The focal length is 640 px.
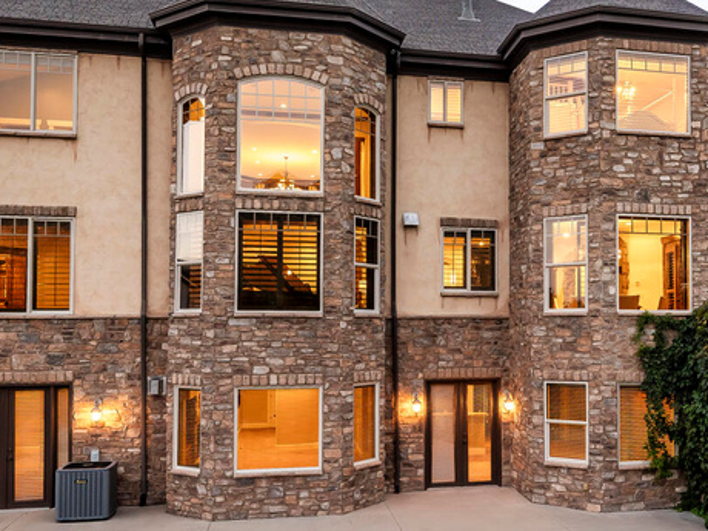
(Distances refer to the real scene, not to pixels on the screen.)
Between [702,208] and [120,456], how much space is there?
11413mm

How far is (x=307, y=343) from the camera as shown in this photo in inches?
438

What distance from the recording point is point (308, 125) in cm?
1153

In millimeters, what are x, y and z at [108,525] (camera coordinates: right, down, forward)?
(-3817, 4222, 10973)

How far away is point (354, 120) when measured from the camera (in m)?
11.9

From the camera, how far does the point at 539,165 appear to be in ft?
37.9

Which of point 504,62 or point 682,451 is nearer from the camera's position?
point 682,451

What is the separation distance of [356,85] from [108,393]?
7.04 meters

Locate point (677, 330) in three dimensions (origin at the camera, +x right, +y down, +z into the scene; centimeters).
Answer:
(574, 113, 1033)

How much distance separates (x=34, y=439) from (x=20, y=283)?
9.03 feet

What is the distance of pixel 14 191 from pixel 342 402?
22.6 feet

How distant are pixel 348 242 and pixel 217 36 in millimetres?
4117

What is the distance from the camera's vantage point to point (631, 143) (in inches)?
428

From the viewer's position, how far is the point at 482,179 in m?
12.7

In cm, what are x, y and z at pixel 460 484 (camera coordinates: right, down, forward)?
(221, 436, 1231)

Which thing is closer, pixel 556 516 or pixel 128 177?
pixel 556 516

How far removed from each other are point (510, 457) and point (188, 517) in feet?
19.4

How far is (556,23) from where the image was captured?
36.8 feet

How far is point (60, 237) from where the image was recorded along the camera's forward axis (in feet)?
40.9

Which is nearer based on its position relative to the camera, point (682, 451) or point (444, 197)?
point (682, 451)

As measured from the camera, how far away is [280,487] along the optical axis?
1092cm
